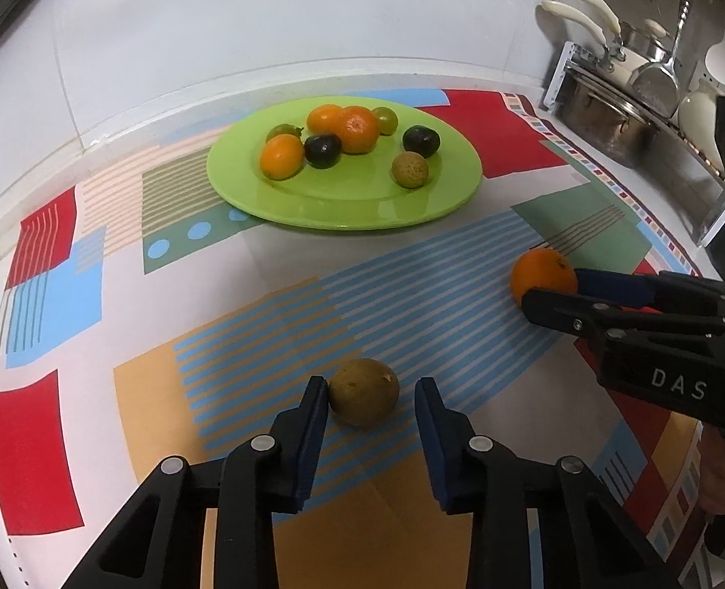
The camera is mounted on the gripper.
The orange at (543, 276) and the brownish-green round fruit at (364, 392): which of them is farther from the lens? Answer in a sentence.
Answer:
Depth comparison of the orange at (543, 276) and the brownish-green round fruit at (364, 392): the farther is the orange.
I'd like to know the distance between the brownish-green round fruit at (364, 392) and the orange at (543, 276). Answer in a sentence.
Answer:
The brownish-green round fruit at (364, 392) and the orange at (543, 276) are 11cm apart.
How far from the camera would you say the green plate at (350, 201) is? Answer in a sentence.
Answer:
The distance from the camera to the green plate at (350, 201) comes out to 20cm.
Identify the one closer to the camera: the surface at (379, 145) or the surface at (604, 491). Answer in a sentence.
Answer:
Looking at the surface at (379, 145) and the surface at (604, 491), the camera sits closer to the surface at (604, 491).
